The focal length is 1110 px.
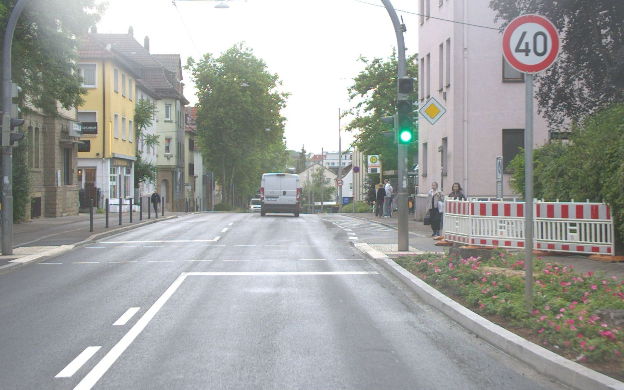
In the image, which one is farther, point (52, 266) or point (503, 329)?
point (52, 266)

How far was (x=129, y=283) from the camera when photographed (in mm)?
15680

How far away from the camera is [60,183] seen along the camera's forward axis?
4940 cm

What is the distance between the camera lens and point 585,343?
8.89m

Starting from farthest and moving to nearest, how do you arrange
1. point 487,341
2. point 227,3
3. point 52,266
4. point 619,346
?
point 227,3, point 52,266, point 487,341, point 619,346

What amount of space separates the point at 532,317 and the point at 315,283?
5389mm

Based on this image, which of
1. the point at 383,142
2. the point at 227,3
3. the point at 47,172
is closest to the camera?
the point at 227,3

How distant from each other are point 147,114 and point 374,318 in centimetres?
6663

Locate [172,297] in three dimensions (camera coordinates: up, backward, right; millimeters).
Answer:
(-1309, -13745, -1692)

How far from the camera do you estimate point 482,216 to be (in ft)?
76.3

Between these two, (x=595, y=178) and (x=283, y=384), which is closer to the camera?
(x=283, y=384)

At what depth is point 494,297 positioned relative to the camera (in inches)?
492

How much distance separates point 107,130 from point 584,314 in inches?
1832

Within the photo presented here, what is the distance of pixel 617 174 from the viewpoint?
1894cm

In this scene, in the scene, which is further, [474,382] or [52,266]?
[52,266]

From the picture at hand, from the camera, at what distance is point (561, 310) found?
37.5ft

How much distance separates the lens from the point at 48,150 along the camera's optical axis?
4840 cm

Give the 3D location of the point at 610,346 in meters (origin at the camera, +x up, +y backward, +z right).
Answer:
(-1.19, -8.54, 2.30)

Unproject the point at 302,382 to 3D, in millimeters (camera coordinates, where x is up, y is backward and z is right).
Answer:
(-1365, -7999, -51)

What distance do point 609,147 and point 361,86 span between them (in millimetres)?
50870

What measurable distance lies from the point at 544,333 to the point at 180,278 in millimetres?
7371

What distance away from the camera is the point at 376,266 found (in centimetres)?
1853

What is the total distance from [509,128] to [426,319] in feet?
92.4
